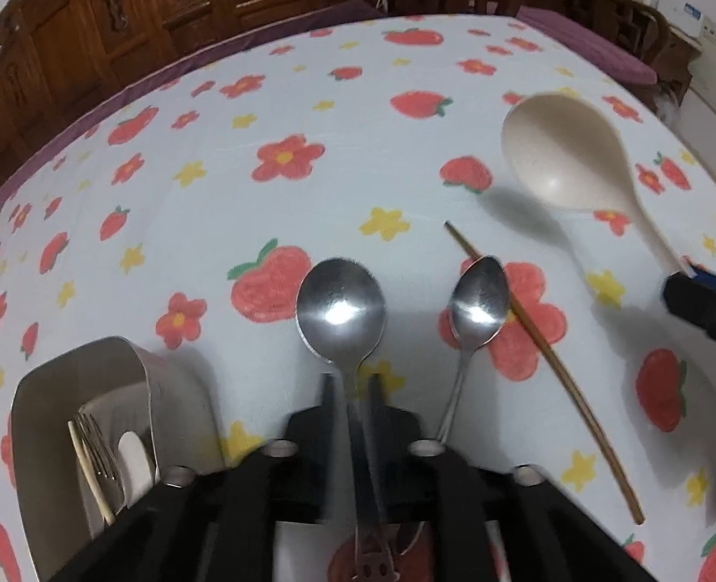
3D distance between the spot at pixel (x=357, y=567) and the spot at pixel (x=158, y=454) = 3.8 in
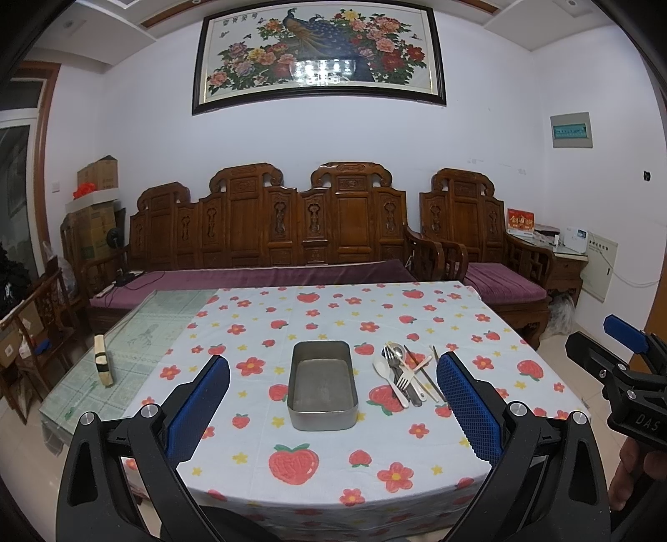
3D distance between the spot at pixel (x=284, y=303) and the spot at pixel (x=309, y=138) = 46.9 in
